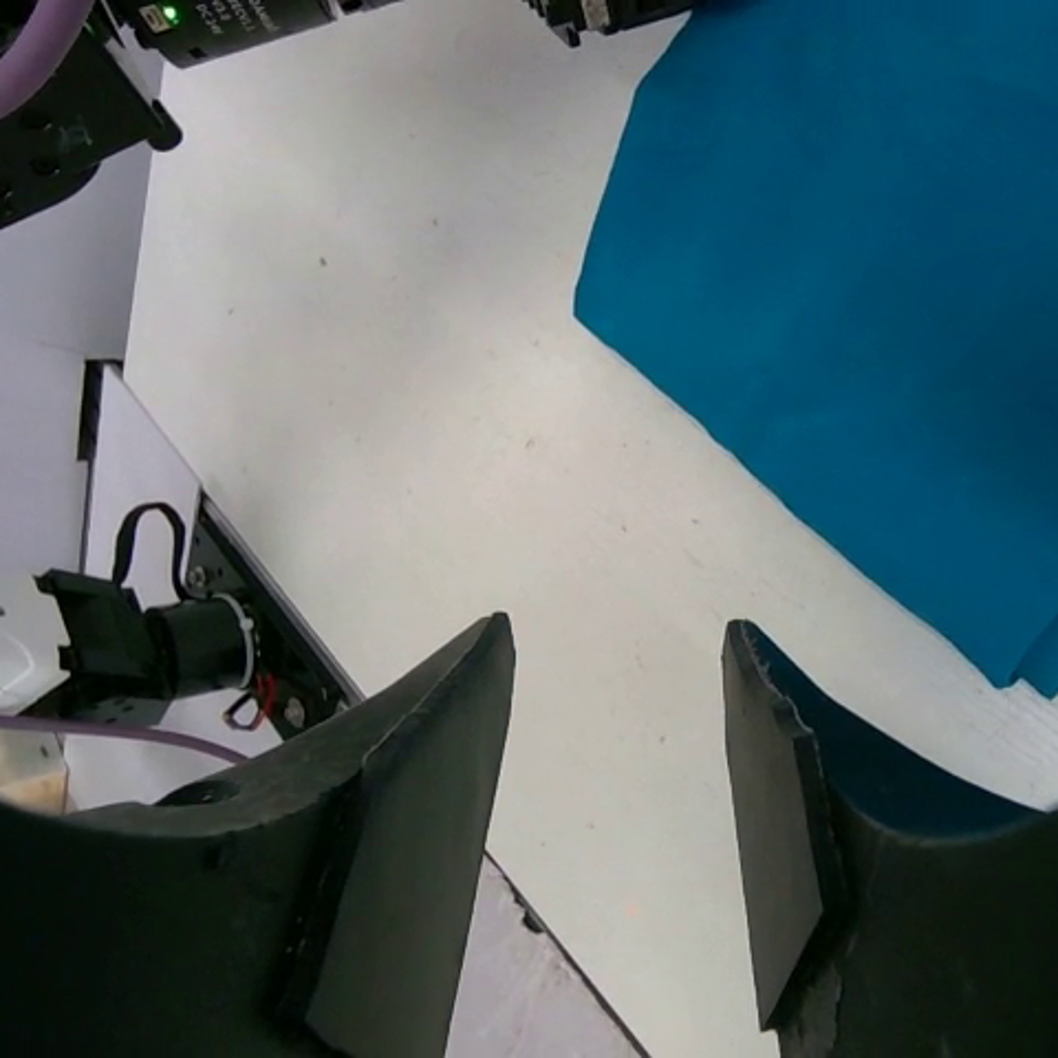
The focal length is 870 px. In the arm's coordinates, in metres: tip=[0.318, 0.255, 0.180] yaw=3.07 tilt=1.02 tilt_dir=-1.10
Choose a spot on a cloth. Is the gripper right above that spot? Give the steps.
Cloth: pixel (988, 270)
Where the gripper would land: (935, 575)
Error right in the picture ~ 0.015 m
Error up in the picture ~ 0.085 m
Picture right, in the arm's axes = (cos(yaw), sin(yaw)) = (cos(3.07), sin(3.07)) = (-0.997, 0.072)
Picture up, in the arm's axes = (-sin(yaw), cos(yaw)) = (-0.072, -0.997)
Move = error right * picture right + error up * picture up = 0.015 * (-0.997, 0.072) + 0.085 * (-0.072, -0.997) = (-0.021, -0.084) m
Target = tip + move = (0.318, 0.255) + (-0.021, -0.084) = (0.297, 0.171) m
Distance to move = sqrt((-0.021)**2 + (-0.084)**2) = 0.087 m
Lined up (within 0.02 m)? 0.087 >= 0.02, so no
